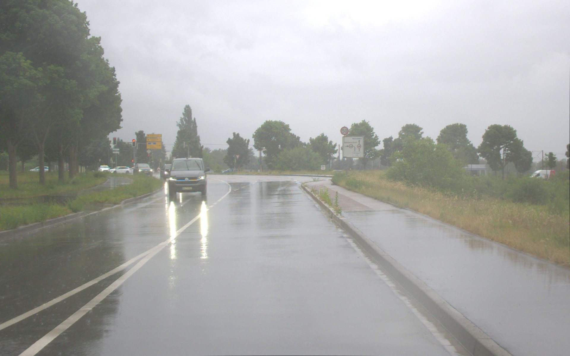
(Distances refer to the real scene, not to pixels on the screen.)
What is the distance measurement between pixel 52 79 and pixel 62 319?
132ft

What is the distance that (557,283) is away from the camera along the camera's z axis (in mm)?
13227

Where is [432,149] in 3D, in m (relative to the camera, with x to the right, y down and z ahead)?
(8.78, -1.46, 59.80)

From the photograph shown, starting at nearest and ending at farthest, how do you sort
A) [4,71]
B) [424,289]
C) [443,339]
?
1. [443,339]
2. [424,289]
3. [4,71]

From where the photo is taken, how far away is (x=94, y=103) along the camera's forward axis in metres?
62.0

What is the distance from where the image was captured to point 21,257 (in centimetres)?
2359

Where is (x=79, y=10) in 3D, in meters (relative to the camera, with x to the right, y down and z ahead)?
(-9.98, -7.97, 49.83)

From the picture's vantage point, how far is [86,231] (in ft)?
104

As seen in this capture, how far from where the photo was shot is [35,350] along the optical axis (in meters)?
8.15

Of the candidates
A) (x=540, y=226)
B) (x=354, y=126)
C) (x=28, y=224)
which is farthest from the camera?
(x=354, y=126)

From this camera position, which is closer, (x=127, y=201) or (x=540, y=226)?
(x=540, y=226)

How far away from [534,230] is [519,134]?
297cm

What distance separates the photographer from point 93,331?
924 centimetres

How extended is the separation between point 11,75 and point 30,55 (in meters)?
1.37

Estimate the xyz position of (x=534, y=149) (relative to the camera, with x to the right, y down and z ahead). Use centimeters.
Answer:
(329, -33, 1333)

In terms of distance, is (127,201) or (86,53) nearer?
(127,201)

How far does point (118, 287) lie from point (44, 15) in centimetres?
3840

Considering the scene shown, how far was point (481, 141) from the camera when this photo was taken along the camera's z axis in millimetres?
13477

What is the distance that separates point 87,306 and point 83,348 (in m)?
2.66

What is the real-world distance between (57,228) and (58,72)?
73.5ft

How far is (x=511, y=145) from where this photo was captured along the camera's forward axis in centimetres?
1345

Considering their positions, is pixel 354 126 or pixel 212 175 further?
pixel 354 126

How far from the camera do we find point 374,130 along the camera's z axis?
7113 centimetres
